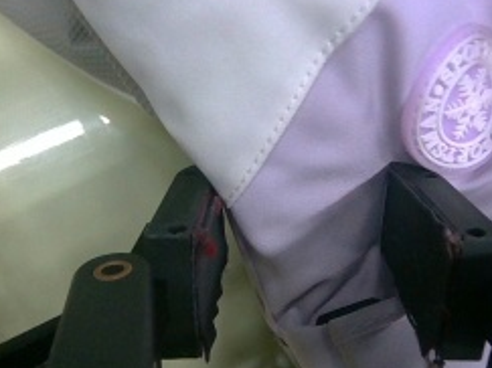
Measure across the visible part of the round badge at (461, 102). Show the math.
Actual span ≈ 2.5 cm
Edge pixels: (433, 165), (491, 38)
Apparent span = sqrt((491 - 433)^2 + (165 - 38)^2) = 140 px
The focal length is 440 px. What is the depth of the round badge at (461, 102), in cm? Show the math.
Distance from the camera = focal length * actual span / apparent span = 440 * 2.5 / 140 = 7.9 cm
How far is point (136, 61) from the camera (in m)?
0.069
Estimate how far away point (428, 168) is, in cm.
8.6
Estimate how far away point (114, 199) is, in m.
0.133
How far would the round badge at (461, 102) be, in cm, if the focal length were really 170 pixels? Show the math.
Distance from the camera = focal length * actual span / apparent span = 170 * 2.5 / 140 = 3.0 cm
